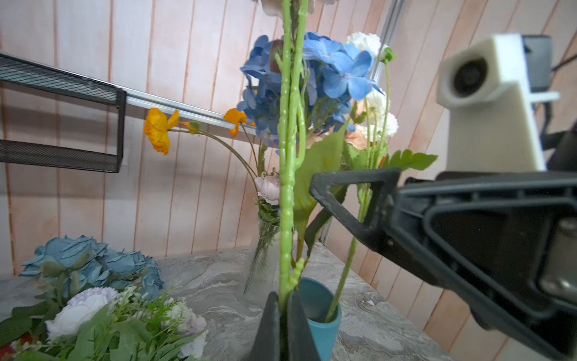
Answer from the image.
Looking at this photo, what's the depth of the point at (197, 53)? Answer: 19.3 in
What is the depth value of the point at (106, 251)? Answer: 14.5 in
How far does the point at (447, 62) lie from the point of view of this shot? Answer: 5.2 in
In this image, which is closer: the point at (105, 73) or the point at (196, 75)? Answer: the point at (105, 73)
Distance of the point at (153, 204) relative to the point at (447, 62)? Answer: 24.2 in
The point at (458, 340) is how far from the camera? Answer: 21.9 in
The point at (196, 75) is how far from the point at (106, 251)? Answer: 15.9 in
